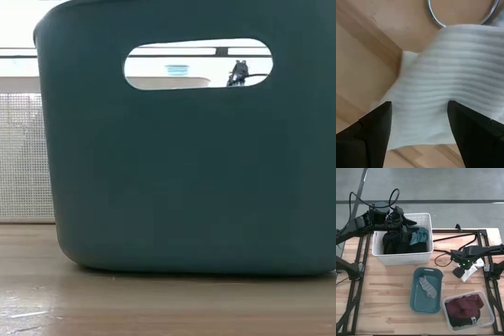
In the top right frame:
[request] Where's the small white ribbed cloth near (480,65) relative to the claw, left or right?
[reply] right
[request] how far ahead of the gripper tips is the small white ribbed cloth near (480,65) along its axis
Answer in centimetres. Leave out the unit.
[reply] 0.8
